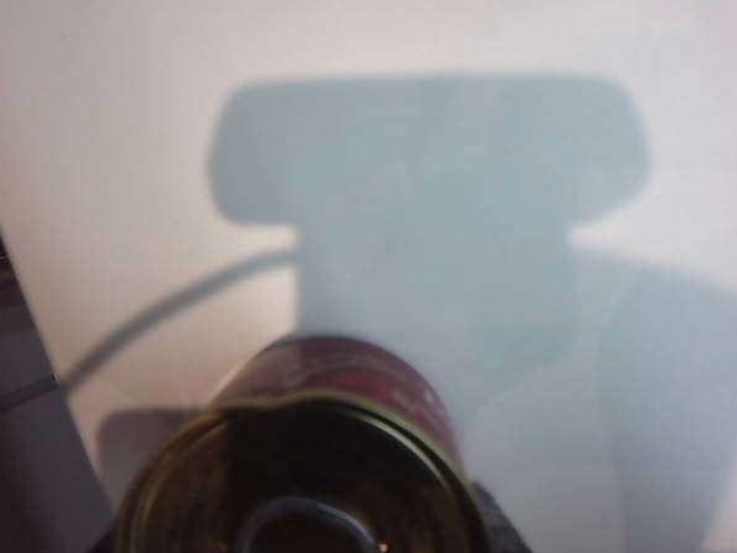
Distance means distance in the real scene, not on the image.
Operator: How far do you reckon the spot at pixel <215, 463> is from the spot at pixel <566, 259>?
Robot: 7.1 centimeters
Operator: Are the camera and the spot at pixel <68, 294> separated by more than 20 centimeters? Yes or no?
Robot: No
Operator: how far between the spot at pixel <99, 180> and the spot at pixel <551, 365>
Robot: 9.4 centimeters
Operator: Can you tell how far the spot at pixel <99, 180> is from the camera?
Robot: 10.9 centimeters
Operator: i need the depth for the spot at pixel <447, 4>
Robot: 9.9 centimeters
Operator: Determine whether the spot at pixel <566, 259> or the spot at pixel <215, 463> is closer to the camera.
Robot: The spot at pixel <215, 463>
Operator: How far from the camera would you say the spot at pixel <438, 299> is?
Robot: 10.8 centimeters
